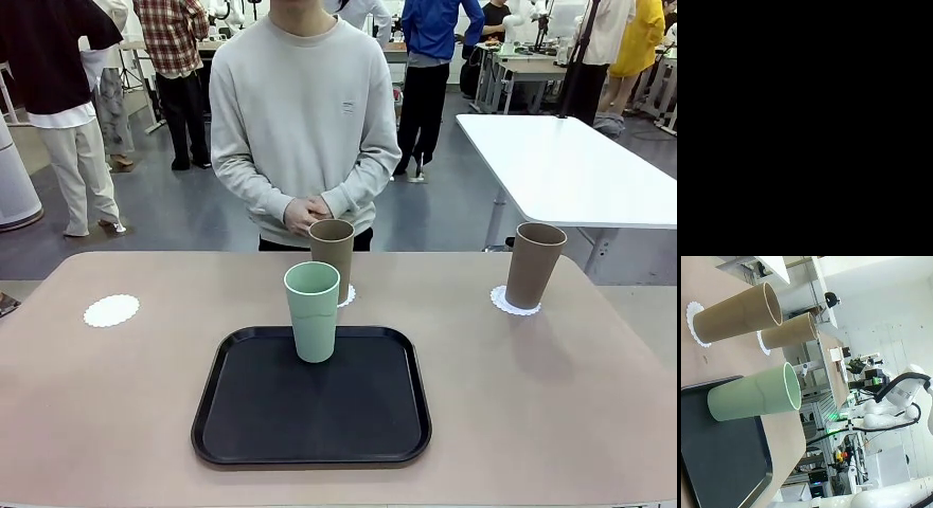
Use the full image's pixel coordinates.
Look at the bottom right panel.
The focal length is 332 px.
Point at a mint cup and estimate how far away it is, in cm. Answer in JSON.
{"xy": [753, 392], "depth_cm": 56.1}
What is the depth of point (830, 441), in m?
2.503
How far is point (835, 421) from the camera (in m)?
2.829
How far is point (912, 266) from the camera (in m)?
3.915
